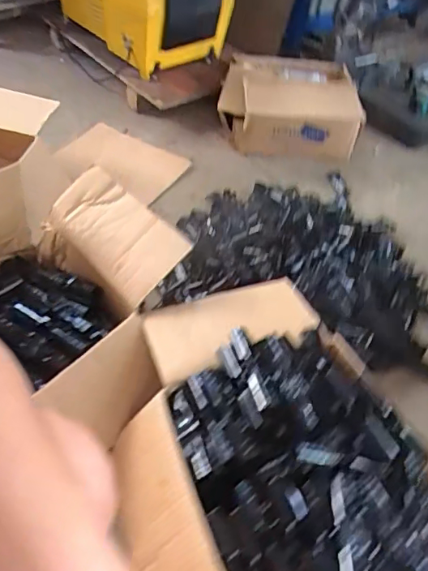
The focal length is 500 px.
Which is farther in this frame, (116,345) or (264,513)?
(116,345)

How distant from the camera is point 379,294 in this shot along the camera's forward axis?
1.015 metres

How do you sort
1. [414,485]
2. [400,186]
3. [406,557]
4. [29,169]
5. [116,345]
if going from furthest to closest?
[400,186], [29,169], [116,345], [414,485], [406,557]

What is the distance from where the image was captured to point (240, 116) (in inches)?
48.78

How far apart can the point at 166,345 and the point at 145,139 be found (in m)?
0.761

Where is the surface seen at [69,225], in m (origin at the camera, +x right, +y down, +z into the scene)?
(-0.247, -0.103, 0.852)

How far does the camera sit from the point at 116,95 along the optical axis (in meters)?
1.460

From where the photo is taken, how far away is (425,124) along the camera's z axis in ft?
4.560

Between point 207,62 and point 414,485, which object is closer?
point 414,485

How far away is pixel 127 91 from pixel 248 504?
1163 millimetres

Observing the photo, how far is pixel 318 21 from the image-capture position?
1644 mm

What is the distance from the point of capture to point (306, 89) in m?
1.253

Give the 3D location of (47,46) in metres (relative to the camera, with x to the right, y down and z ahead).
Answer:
(-0.563, -0.806, 1.629)

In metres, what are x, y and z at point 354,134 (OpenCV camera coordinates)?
(0.360, -0.387, 1.263)

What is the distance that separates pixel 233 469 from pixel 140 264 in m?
0.332

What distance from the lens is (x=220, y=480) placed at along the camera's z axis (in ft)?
2.043

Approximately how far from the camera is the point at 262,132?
128.1cm

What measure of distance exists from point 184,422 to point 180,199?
671 millimetres

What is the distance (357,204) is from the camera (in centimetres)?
127.3

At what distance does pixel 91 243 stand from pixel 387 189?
0.827 metres

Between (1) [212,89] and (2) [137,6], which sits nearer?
(2) [137,6]

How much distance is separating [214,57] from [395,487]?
123.9 centimetres

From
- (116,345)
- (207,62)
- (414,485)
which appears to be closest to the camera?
(414,485)
